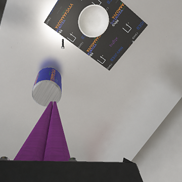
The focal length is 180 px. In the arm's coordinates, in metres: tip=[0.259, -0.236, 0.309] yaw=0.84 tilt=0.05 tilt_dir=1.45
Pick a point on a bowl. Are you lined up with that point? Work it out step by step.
Bowl: at (93, 20)
Where the gripper would land: (58, 40)
Error right in the image ≈ 0.091 m
Error up in the image ≈ 0.052 m
Image right, in the arm's axes = (cos(yaw), sin(yaw)) = (cos(0.84), sin(0.84)) = (0.667, 0.745)
Image up, in the arm's axes = (-sin(yaw), cos(yaw)) = (-0.745, 0.667)
Move = error right × image right + error up × image up = 0.091 × (0.667, 0.745) + 0.052 × (-0.745, 0.667) = (0.022, 0.102) m
New position = tip + move = (0.259, -0.236) + (0.022, 0.102) = (0.281, -0.134) m
Distance to move = √(0.022² + 0.102²) = 0.104 m
Lined up (within 0.02 m)? 0.104 ≥ 0.02, so no
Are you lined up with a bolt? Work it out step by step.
Bolt: at (62, 44)
Where the gripper would land: (58, 40)
Error right in the image ≈ 0.013 m
Error up in the image ≈ -0.008 m
Image right, in the arm's axes = (cos(yaw), sin(yaw)) = (cos(0.84), sin(0.84)) = (0.667, 0.745)
Image up, in the arm's axes = (-sin(yaw), cos(yaw)) = (-0.745, 0.667)
Move = error right × image right + error up × image up = 0.013 × (0.667, 0.745) + (-0.008) × (-0.745, 0.667) = (0.015, 0.004) m
New position = tip + move = (0.259, -0.236) + (0.015, 0.004) = (0.274, -0.232) m
Distance to move = √(0.015² + 0.004²) = 0.016 m
Lined up (within 0.02 m)? 0.016 < 0.02, so yes
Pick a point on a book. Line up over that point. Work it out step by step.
Book: at (104, 43)
Where the gripper would land: (58, 40)
Error right in the image ≈ 0.129 m
Error up in the image ≈ -0.006 m
Image right, in the arm's axes = (cos(yaw), sin(yaw)) = (cos(0.84), sin(0.84)) = (0.667, 0.745)
Image up, in the arm's axes = (-sin(yaw), cos(yaw)) = (-0.745, 0.667)
Move = error right × image right + error up × image up = 0.129 × (0.667, 0.745) + (-0.006) × (-0.745, 0.667) = (0.091, 0.092) m
New position = tip + move = (0.259, -0.236) + (0.091, 0.092) = (0.350, -0.144) m
Distance to move = √(0.091² + 0.092²) = 0.129 m
Lined up to begin with (within 0.02 m)? 0.129 ≥ 0.02, so no
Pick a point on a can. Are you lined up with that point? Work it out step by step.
Can: at (47, 87)
Where the gripper would land: (58, 40)
Error right in the image ≈ -0.026 m
Error up in the image ≈ -0.092 m
Image right, in the arm's axes = (cos(yaw), sin(yaw)) = (cos(0.84), sin(0.84)) = (0.667, 0.745)
Image up, in the arm's axes = (-sin(yaw), cos(yaw)) = (-0.745, 0.667)
Move = error right × image right + error up × image up = -0.026 × (0.667, 0.745) + (-0.092) × (-0.745, 0.667) = (0.051, -0.081) m
New position = tip + move = (0.259, -0.236) + (0.051, -0.081) = (0.310, -0.317) m
Distance to move = √(0.051² + (-0.081)²) = 0.096 m
Lined up (within 0.02 m)? 0.096 ≥ 0.02, so no
